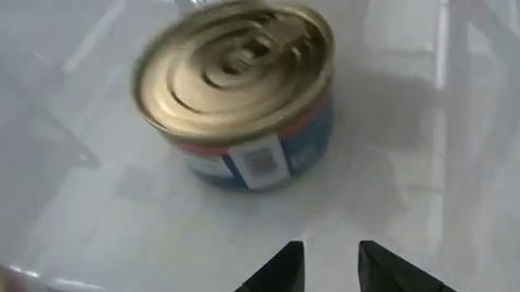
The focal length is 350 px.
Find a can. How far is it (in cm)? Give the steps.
Position in the image: (238, 88)
Opposite edges: (132, 92), (331, 95)
Size in pixels = √((331 - 132)² + (95 - 92)²) = 199 px
Physical size ≈ 8.3 cm
Depth = focal length × physical size / size in pixels = 350 × 8.3 / 199 = 14.6 cm
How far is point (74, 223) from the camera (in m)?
0.167
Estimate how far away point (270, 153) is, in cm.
14.2
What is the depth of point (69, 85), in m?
0.222
